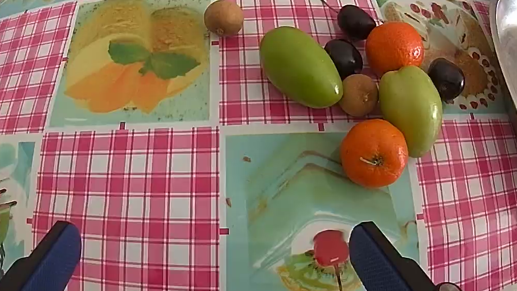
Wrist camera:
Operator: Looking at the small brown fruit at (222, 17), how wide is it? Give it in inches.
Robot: 1.0
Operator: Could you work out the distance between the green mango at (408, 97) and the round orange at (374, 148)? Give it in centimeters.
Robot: 3.6
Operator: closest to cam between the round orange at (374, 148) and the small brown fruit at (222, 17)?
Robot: round orange
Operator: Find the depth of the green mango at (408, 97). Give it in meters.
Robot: 0.147
